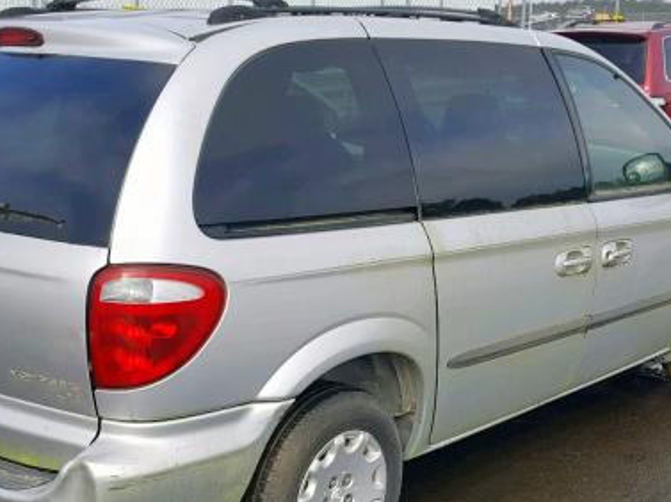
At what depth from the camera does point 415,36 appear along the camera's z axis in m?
3.74

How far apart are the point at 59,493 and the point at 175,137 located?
3.25ft

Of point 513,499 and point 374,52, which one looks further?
point 513,499

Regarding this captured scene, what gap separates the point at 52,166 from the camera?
2.94 meters

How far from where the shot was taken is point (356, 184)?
331 centimetres

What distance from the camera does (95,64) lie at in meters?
3.10

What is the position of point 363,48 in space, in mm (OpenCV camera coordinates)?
(94, -665, 3516)

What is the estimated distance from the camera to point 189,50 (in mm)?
3037

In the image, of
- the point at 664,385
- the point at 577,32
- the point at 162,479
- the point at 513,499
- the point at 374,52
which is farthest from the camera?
the point at 577,32

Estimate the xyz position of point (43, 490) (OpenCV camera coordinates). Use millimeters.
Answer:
(-773, 634, 2781)

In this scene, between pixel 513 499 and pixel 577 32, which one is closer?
pixel 513 499

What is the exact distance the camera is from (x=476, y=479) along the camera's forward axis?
4.40 meters

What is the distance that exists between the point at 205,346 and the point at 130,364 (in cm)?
20

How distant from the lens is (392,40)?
364 centimetres

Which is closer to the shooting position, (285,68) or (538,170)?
(285,68)

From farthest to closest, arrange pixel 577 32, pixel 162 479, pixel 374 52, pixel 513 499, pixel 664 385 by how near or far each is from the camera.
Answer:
pixel 577 32, pixel 664 385, pixel 513 499, pixel 374 52, pixel 162 479

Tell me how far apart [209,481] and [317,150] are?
104 cm

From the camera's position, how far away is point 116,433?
2765 millimetres

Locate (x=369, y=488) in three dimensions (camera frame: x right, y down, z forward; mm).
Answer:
(111, 781, 3463)

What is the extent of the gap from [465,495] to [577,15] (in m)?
18.2

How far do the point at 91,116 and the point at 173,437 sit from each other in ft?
3.03

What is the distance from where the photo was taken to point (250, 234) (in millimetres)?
2953

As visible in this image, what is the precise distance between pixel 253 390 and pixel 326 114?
911 mm
